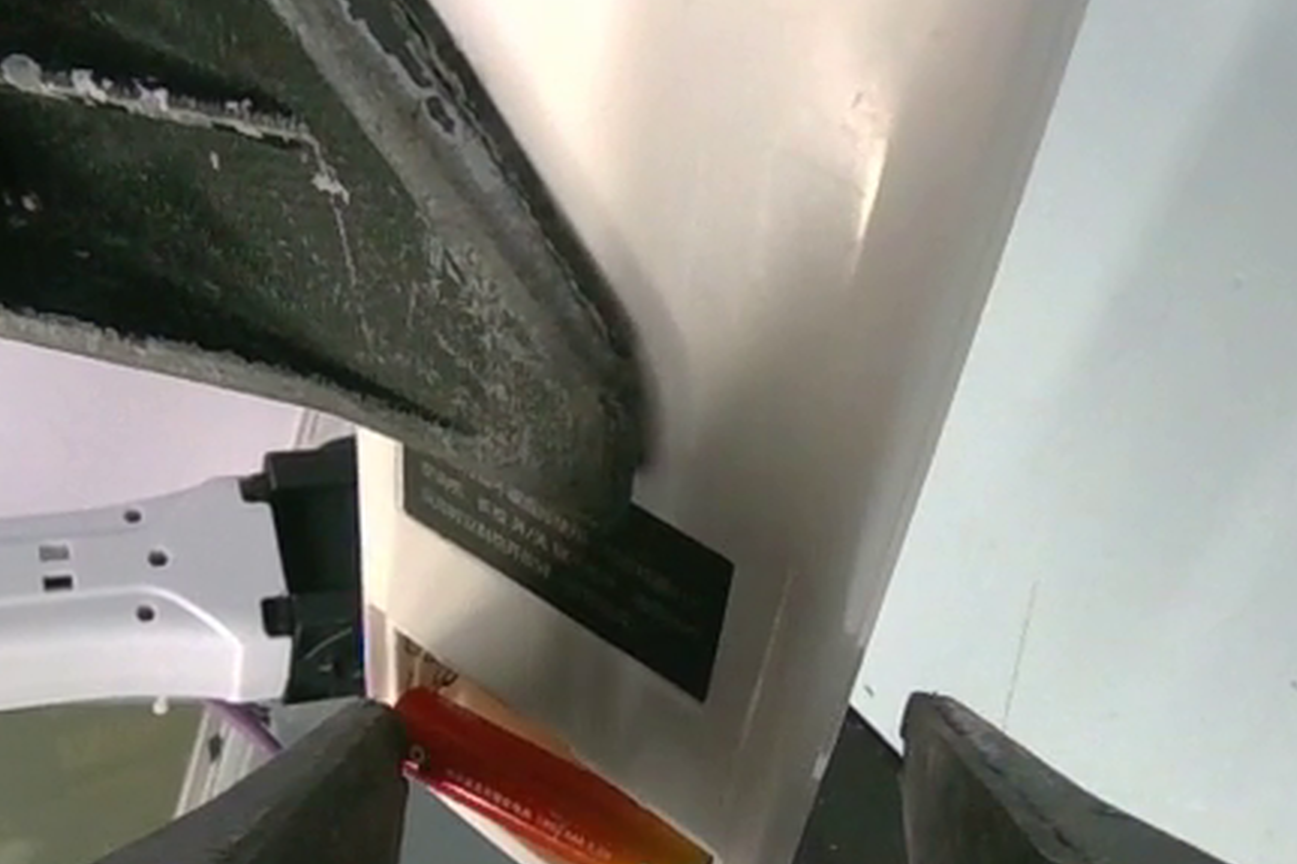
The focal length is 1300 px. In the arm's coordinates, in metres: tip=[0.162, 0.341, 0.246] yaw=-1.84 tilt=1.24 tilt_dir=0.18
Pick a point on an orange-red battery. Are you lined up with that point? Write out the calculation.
Orange-red battery: at (482, 769)
Where the gripper would land if lowered vertically: (653, 720)
Offset right in the image ~ -0.010 m
Offset up in the image ~ -0.006 m
Image right, in the arm's axes = (cos(yaw), sin(yaw)) = (cos(-1.84), sin(-1.84)) = (-0.266, -0.964)
Image up, in the arm's axes = (-sin(yaw), cos(yaw)) = (0.964, -0.266)
Move = offset right * image right + offset up * image up = -0.010 * (-0.266, -0.964) + (-0.006) * (0.964, -0.266) = (-0.003, 0.011) m
New position = tip + move = (0.162, 0.341) + (-0.003, 0.011) = (0.159, 0.352) m
Distance to move = sqrt((-0.003)**2 + 0.011**2) = 0.011 m
Lined up (within 0.02 m)? 0.011 < 0.02, so yes
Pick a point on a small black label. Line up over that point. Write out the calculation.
Small black label: at (633, 579)
Where the gripper would land if lowered vertically: (653, 720)
Offset right in the image ~ 0.034 m
Offset up in the image ~ 0.011 m
Image right, in the arm's axes = (cos(yaw), sin(yaw)) = (cos(-1.84), sin(-1.84)) = (-0.266, -0.964)
Image up, in the arm's axes = (-sin(yaw), cos(yaw)) = (0.964, -0.266)
Move = offset right * image right + offset up * image up = 0.034 * (-0.266, -0.964) + 0.011 * (0.964, -0.266) = (0.002, -0.036) m
New position = tip + move = (0.162, 0.341) + (0.002, -0.036) = (0.164, 0.305) m
Distance to move = sqrt(0.002**2 + (-0.036)**2) = 0.036 m
Lined up before the move (within 0.02 m)? 0.036 >= 0.02, so no
